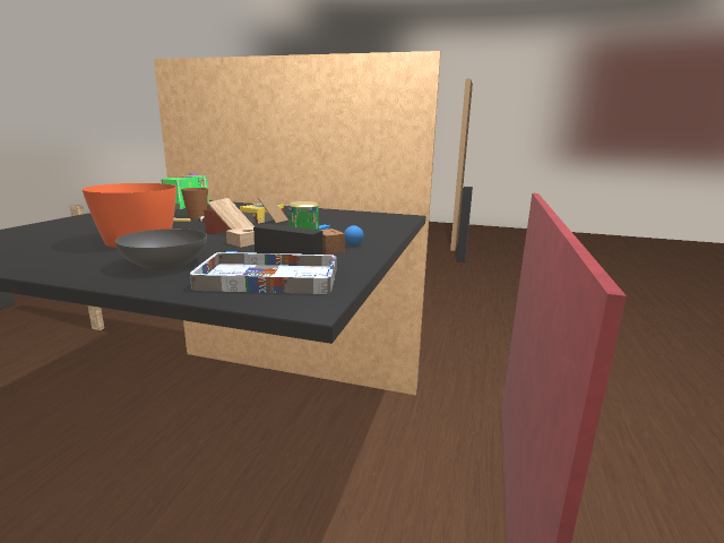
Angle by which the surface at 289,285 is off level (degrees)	90°
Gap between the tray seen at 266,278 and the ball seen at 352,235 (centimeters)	18.3 centimetres
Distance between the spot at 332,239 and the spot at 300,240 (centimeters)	9.4 centimetres
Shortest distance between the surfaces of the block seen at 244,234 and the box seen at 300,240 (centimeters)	7.0 centimetres
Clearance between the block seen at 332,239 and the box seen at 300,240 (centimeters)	2.7 centimetres
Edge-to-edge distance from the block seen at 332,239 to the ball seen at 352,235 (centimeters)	3.0 centimetres
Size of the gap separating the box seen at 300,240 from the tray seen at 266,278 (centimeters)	3.4 centimetres
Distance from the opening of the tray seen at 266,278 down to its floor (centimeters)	2.4 centimetres
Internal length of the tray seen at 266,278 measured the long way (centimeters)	24.4 centimetres
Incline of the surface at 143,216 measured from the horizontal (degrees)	78°
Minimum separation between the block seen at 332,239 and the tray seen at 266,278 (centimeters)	10.4 centimetres
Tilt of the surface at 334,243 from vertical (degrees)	0°
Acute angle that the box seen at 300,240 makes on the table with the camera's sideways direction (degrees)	24°
